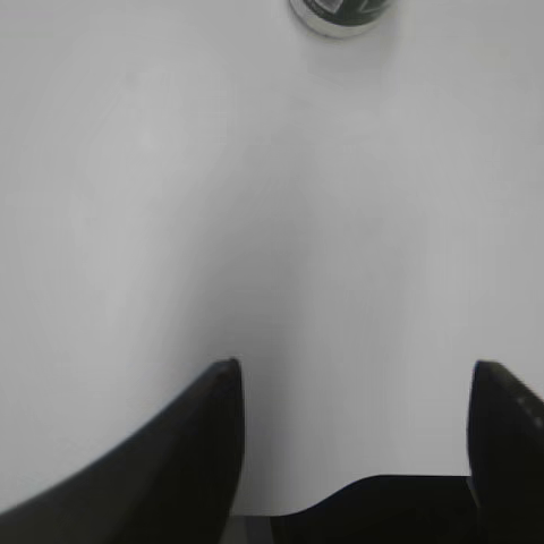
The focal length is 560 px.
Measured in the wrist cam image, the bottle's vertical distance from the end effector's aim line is 8.5 cm up.
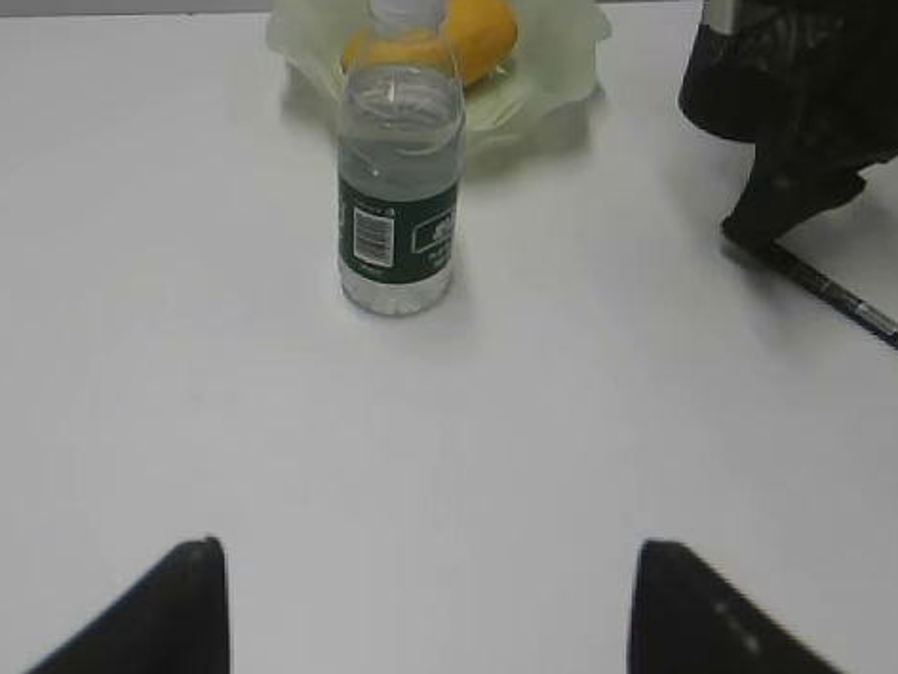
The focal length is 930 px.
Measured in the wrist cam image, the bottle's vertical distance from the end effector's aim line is 3.7 cm up.
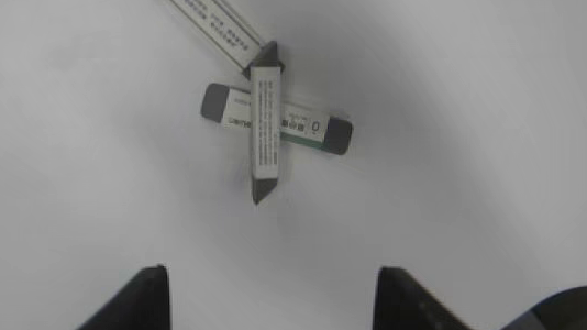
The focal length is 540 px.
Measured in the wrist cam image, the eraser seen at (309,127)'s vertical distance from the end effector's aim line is 1.4 cm up.
